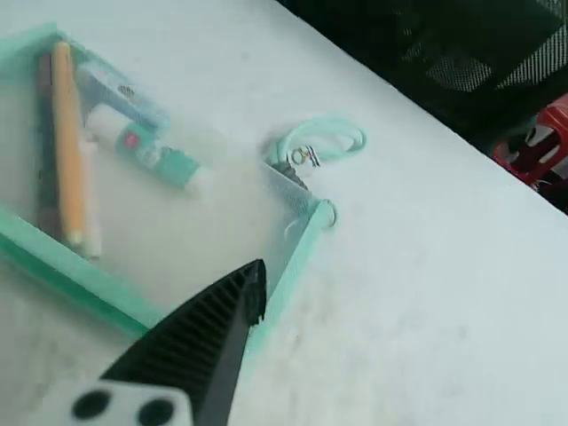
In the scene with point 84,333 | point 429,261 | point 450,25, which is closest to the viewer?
point 84,333

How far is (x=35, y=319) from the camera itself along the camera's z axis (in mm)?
172

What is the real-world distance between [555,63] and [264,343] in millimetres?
447

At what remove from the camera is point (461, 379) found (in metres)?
0.254

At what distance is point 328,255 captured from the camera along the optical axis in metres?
0.264

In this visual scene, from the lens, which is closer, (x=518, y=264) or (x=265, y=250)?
(x=265, y=250)

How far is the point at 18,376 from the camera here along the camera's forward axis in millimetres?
159

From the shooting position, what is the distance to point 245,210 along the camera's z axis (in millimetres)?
256

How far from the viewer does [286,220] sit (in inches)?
10.44

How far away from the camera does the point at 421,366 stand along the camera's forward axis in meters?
0.246

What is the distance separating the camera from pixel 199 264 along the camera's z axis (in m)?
0.221

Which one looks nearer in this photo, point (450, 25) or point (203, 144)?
point (203, 144)

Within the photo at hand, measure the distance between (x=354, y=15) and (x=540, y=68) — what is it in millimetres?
224

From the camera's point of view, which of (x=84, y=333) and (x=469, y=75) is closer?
(x=84, y=333)

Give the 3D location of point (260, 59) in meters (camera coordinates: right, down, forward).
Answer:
(-0.030, -0.136, 0.354)

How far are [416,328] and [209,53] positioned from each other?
0.861 ft

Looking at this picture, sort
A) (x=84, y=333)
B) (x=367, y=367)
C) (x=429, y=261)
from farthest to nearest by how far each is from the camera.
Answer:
1. (x=429, y=261)
2. (x=367, y=367)
3. (x=84, y=333)

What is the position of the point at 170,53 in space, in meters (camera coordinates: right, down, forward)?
(-0.095, -0.122, 0.308)

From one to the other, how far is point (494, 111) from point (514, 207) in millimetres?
173

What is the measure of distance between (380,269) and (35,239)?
0.665 feet

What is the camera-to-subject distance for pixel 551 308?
337mm

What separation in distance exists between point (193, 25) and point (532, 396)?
0.383 m

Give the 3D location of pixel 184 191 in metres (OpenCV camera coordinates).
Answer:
(-0.067, -0.013, 0.244)
